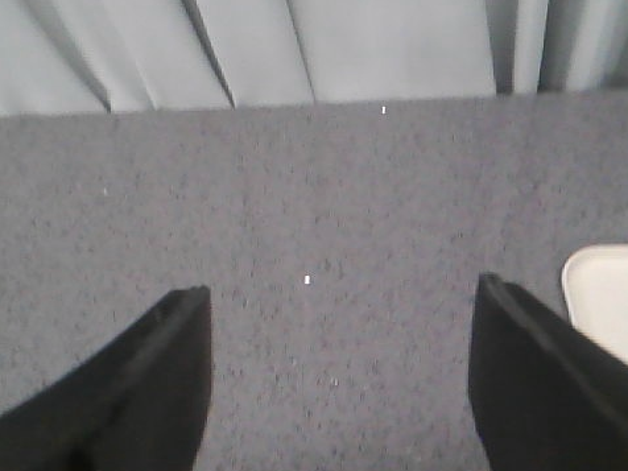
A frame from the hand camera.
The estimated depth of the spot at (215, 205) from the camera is 617 mm.
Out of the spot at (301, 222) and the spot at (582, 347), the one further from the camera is the spot at (301, 222).
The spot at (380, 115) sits 661 mm from the camera.
